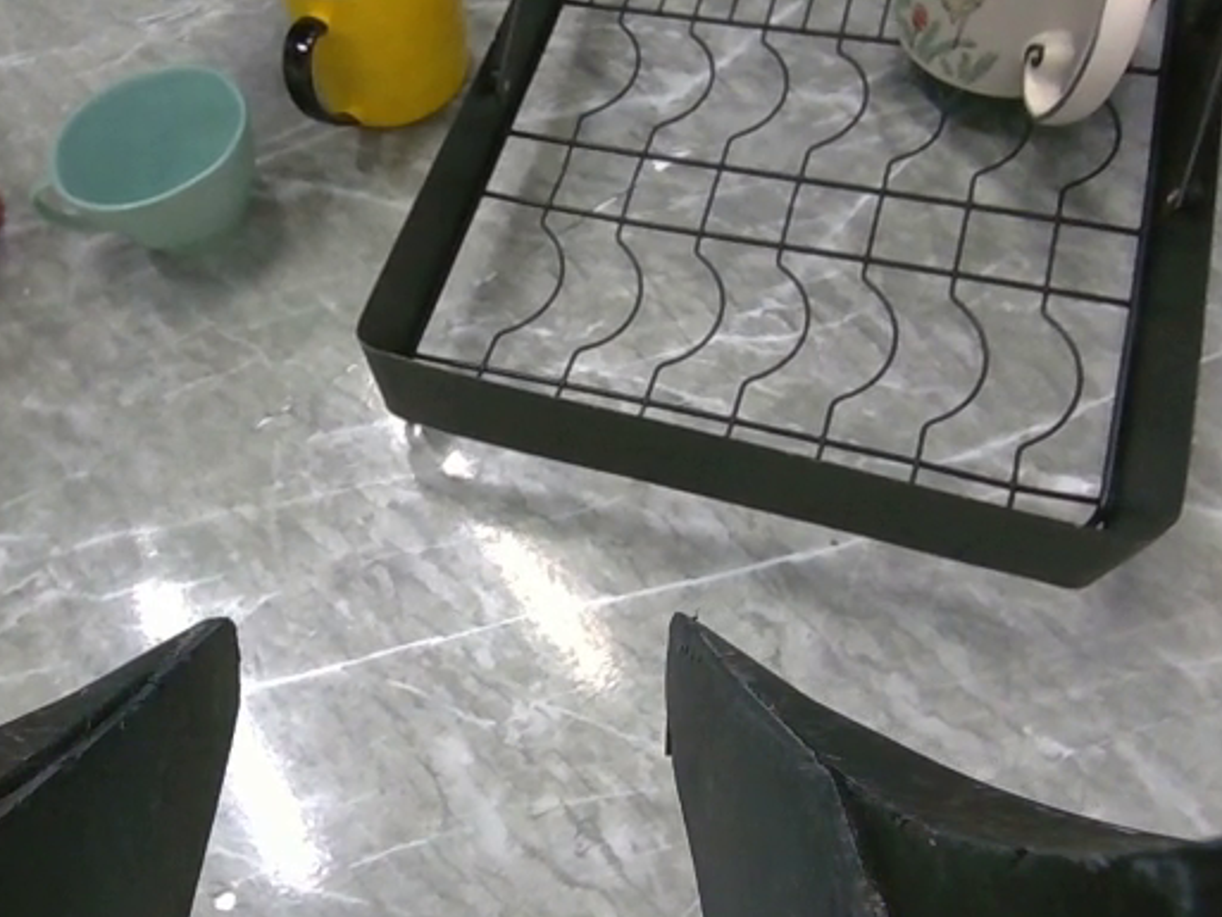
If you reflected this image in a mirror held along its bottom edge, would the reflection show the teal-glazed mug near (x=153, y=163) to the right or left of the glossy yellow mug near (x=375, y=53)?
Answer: Left
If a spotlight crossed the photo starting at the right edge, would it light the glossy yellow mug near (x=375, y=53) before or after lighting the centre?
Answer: After
